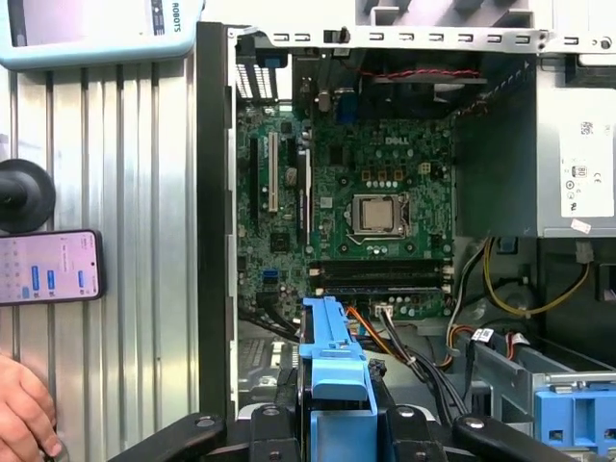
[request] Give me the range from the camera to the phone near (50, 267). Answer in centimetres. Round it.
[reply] Roughly 42 centimeters.
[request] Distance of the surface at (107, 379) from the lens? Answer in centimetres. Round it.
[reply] Depth: 43 centimeters.
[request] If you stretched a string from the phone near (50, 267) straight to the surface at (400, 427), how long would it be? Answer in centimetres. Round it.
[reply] Estimated: 45 centimeters.
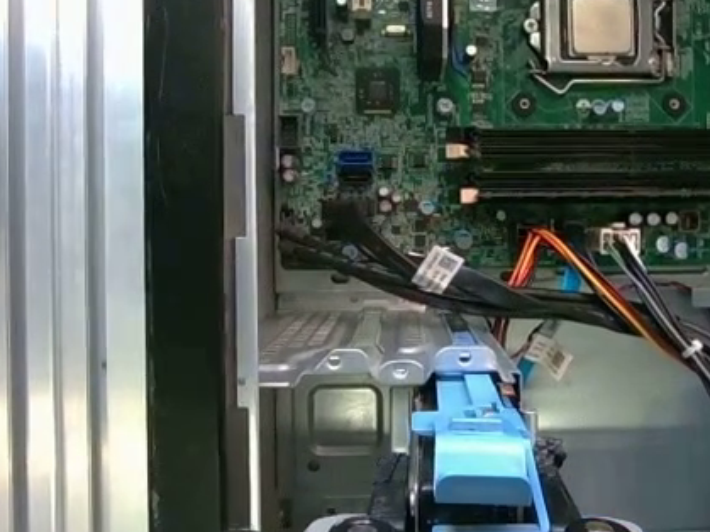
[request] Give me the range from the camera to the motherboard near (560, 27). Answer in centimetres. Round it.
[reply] Roughly 31 centimeters.
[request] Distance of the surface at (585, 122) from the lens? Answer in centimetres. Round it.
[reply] Depth: 32 centimeters.
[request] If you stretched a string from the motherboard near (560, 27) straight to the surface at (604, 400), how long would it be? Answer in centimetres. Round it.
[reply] Estimated: 19 centimeters.
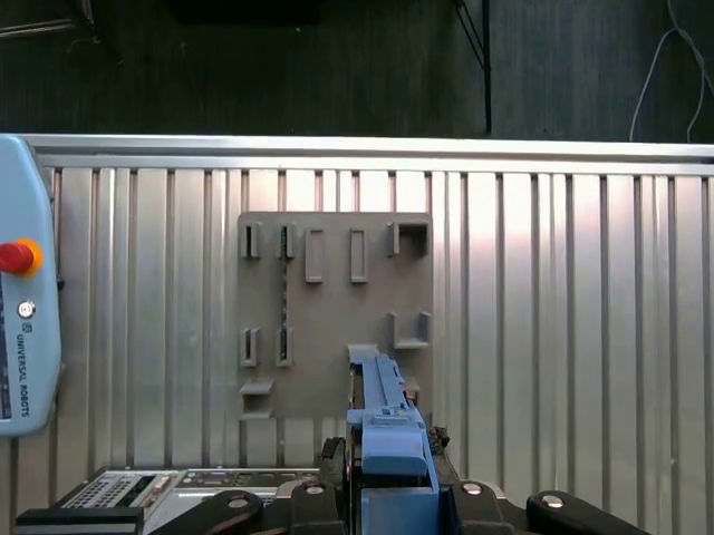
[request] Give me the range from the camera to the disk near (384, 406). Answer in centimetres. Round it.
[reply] Roughly 16 centimeters.
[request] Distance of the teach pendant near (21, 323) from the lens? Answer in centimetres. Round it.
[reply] Depth: 42 centimeters.
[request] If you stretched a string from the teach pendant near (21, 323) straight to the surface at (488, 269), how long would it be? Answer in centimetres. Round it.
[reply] Estimated: 47 centimeters.
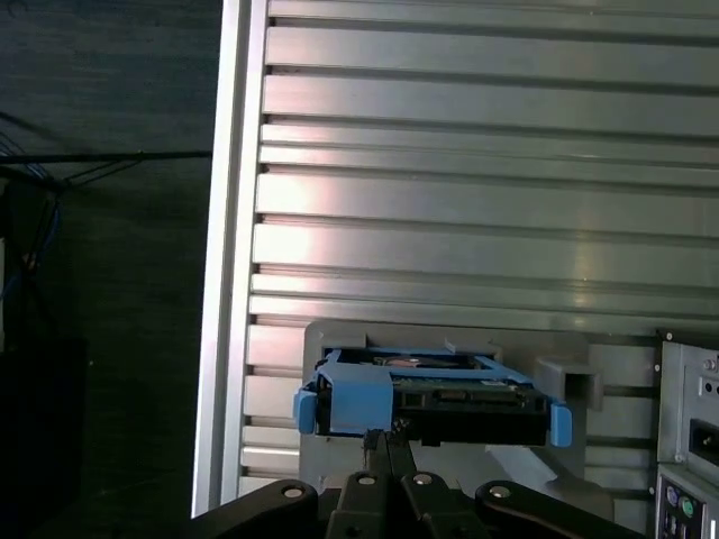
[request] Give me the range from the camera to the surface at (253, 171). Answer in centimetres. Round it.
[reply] Roughly 35 centimeters.
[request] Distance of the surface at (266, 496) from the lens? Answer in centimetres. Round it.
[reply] Depth: 10 centimeters.
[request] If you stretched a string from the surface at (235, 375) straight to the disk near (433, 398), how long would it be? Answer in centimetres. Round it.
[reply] Estimated: 20 centimeters.
